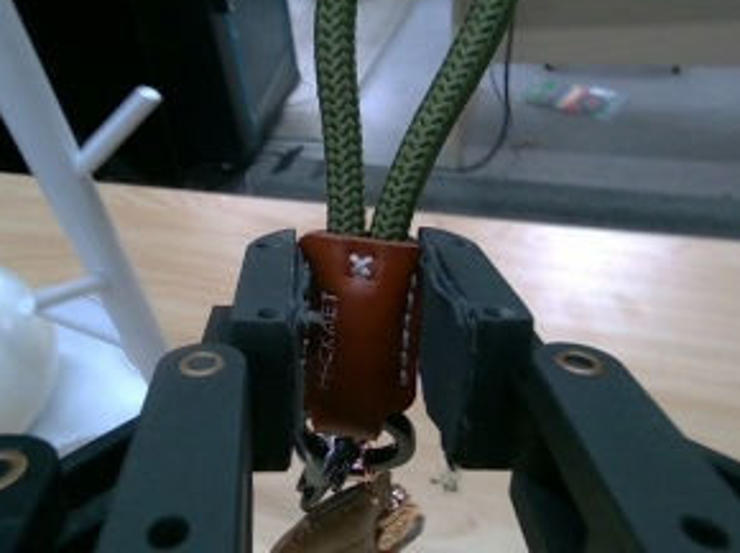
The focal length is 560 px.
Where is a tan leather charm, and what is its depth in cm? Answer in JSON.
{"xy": [363, 268], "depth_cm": 9.5}
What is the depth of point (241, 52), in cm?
159.3
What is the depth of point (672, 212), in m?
1.329
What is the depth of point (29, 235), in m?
0.523
